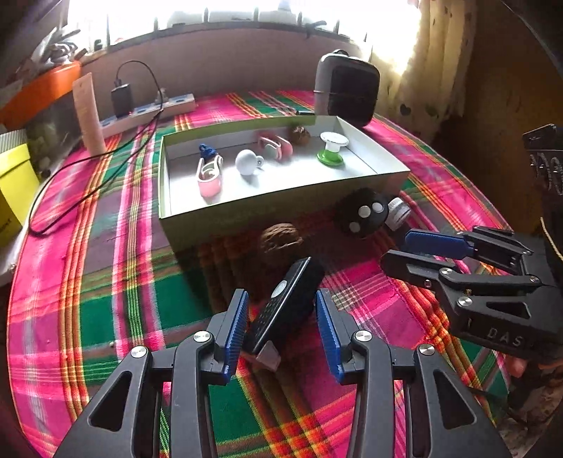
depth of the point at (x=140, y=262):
0.139 m.
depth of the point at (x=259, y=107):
0.374 m.
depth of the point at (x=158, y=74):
0.375 m.
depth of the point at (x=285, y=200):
0.156 m.
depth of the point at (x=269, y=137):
0.245 m.
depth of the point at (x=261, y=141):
0.243 m.
